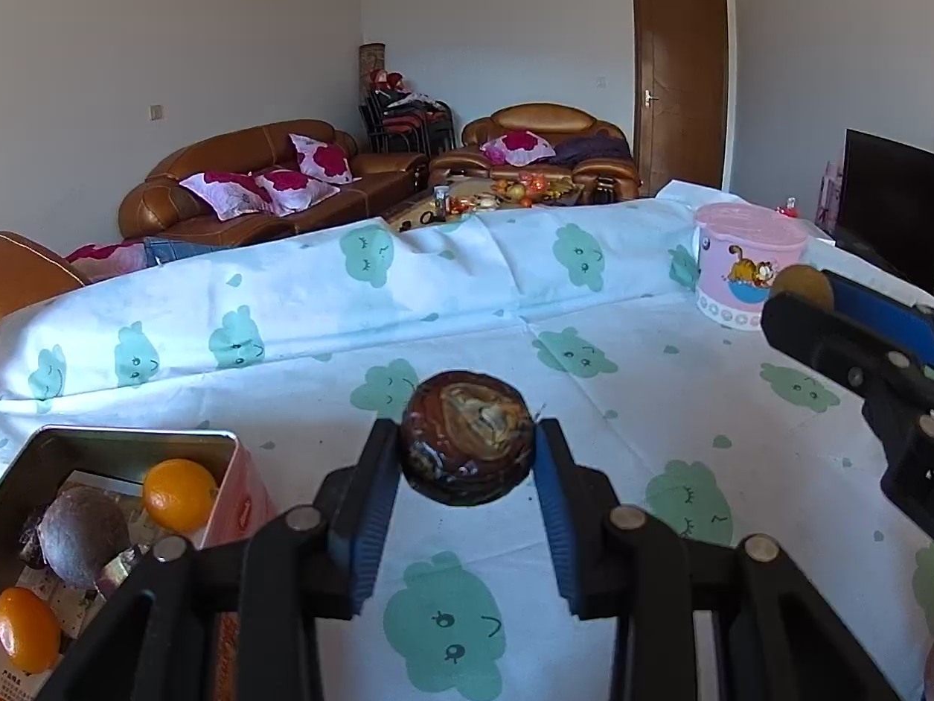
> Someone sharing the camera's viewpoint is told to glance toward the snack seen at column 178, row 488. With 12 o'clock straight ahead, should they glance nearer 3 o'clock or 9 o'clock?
9 o'clock
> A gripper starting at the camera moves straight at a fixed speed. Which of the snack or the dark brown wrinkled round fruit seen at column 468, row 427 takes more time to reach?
the snack
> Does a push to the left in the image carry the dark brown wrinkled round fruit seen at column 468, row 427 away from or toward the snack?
toward
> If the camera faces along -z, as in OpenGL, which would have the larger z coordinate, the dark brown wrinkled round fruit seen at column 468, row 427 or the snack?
the dark brown wrinkled round fruit
